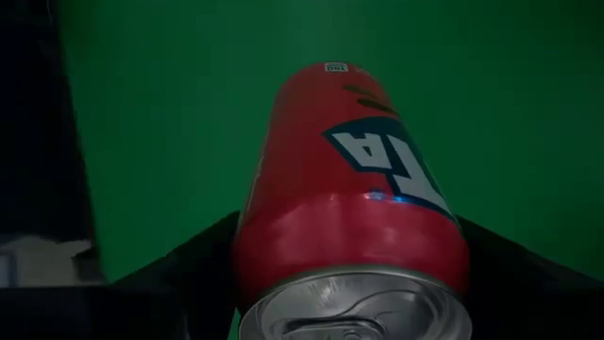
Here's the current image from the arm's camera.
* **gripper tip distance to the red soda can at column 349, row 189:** 4.1 centimetres.
